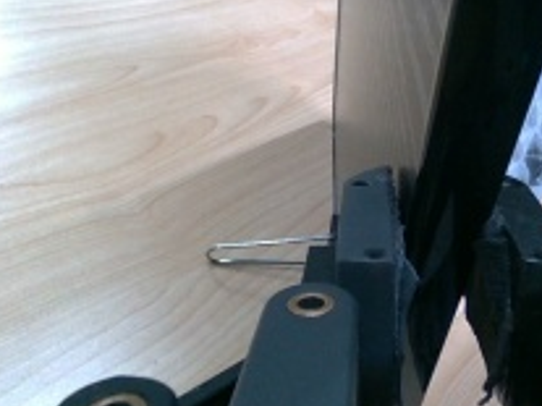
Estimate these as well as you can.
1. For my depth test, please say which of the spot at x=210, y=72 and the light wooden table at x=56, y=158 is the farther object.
spot at x=210, y=72
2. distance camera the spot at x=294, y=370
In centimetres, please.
6.2
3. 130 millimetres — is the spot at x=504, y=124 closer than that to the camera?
yes
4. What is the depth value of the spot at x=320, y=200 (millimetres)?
382
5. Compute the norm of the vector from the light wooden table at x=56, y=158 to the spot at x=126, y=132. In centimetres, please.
4.7
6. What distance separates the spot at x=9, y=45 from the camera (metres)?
0.395
